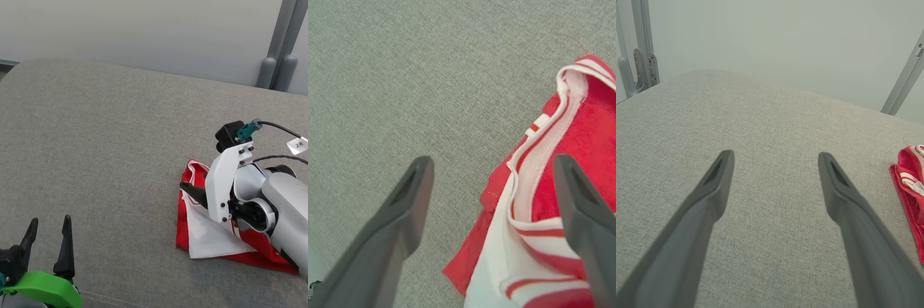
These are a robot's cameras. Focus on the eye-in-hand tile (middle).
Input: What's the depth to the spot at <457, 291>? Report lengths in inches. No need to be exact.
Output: approx. 8 inches
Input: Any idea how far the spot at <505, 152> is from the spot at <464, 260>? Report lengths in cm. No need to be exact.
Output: approx. 7 centimeters
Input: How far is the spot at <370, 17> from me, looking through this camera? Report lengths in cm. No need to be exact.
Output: approx. 27 centimeters
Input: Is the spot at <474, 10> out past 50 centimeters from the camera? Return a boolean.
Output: false
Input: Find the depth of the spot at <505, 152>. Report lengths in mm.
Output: approx. 196 millimeters
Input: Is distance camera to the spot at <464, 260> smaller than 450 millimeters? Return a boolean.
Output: true
